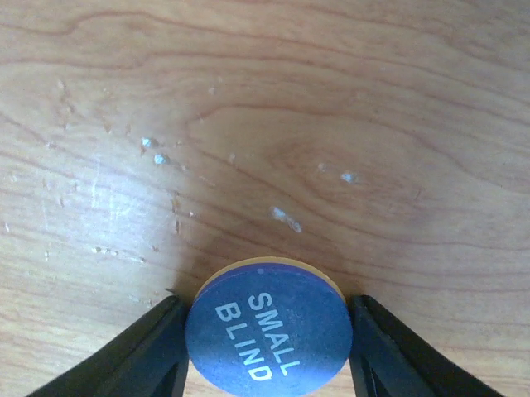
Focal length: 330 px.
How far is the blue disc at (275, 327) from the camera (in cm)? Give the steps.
True size ≈ 4.3 cm
Edges: (186, 327), (351, 327)
Size in the image = 351 − 186 = 165 px
Distance from the camera = focal length × true size ÷ size in the image = 330 × 4.3 ÷ 165 = 8.6 cm
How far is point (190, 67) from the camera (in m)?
0.072
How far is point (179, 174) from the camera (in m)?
0.081
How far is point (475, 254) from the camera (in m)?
0.088
